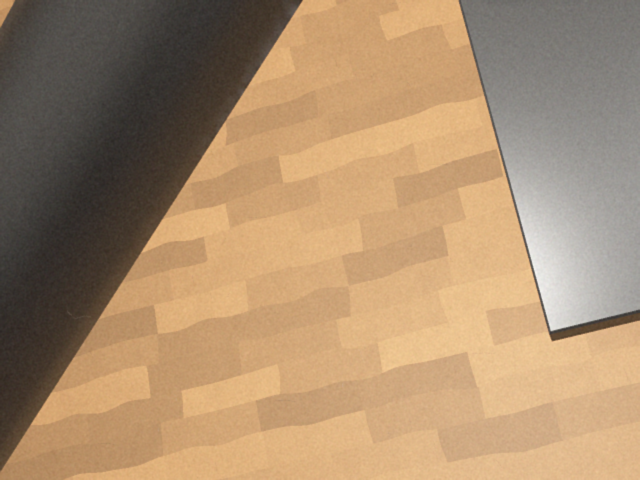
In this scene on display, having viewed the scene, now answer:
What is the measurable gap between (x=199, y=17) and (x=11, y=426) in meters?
0.096

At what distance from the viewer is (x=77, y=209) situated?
0.167 metres

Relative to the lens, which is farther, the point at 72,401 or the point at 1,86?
the point at 72,401

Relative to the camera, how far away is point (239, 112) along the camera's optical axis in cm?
163.6

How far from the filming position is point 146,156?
16.7 cm

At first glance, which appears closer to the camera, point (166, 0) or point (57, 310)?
point (166, 0)

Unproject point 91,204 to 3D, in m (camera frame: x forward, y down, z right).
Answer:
(0.167, -0.006, -0.042)

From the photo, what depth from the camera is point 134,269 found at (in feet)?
5.262

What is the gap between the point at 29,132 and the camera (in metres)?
0.162

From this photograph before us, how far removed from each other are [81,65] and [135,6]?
1.4cm

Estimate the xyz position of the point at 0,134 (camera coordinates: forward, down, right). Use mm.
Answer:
(163, -19, -57)

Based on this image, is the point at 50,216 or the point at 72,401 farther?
the point at 72,401

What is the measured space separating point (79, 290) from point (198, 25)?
0.057 metres

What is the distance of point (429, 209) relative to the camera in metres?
1.468

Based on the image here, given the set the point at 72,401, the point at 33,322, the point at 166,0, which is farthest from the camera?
the point at 72,401

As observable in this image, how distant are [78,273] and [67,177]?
0.069 ft

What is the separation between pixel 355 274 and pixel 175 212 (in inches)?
14.05

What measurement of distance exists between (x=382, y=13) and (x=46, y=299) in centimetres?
149.8

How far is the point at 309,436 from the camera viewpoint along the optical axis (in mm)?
1414

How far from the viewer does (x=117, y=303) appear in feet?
5.228

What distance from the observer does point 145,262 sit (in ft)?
5.254

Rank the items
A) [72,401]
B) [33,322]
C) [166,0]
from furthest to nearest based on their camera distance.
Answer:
[72,401] > [33,322] > [166,0]

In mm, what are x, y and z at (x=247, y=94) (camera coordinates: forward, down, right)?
(1643, -260, -130)
